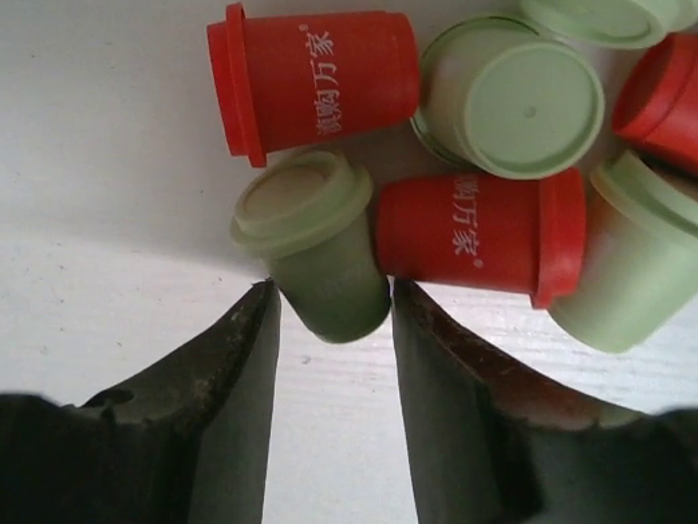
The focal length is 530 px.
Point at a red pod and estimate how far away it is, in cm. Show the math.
Location: (298, 79)
Edge pixels: (218, 91), (416, 51)
Size in the image = √((416 - 218)² + (91 - 51)²) = 202 px
Actual size ≈ 4.2 cm
Depth = focal length · actual size / size in the image = 530 · 4.2 / 202 = 11.0 cm
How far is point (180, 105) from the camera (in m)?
0.141
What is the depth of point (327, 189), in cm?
11.7
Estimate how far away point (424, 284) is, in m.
0.148
